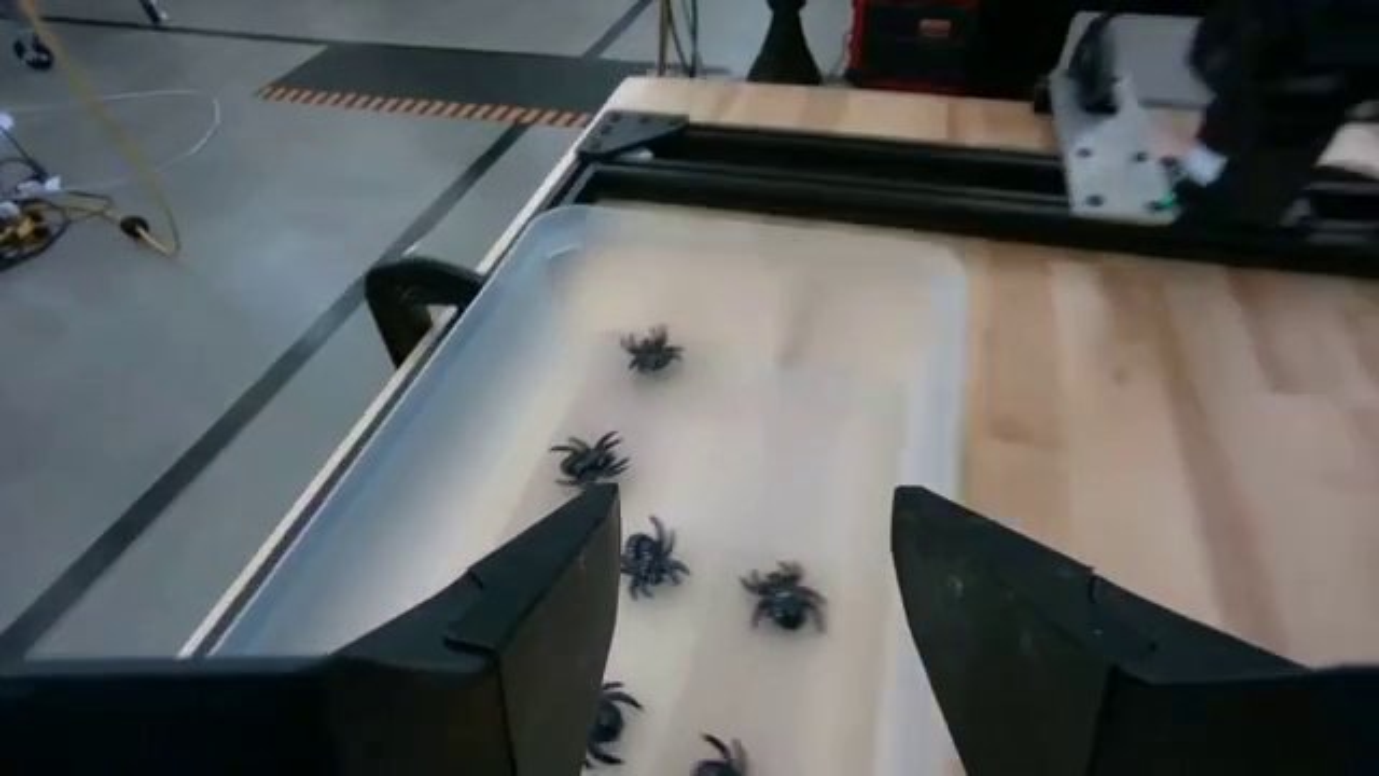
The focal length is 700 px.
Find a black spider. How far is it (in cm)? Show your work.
Location: (787, 602)
Opposite edges: (783, 563), (783, 628)
Size in pixels = 628 − 563 = 65 px
Actual size ≈ 2.4 cm
Distance from the camera = focal length × actual size ÷ size in pixels = 700 × 2.4 ÷ 65 = 25.8 cm
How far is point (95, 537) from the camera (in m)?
1.31
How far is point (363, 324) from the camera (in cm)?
168.9
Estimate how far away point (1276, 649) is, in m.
0.23
